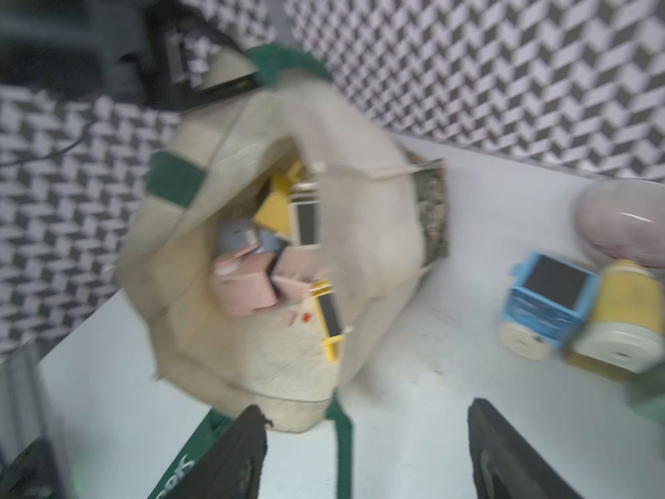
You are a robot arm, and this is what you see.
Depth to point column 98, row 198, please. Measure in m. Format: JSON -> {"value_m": 0.516}
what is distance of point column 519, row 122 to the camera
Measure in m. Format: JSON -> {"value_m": 0.451}
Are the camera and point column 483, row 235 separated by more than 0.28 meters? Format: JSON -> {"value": true}
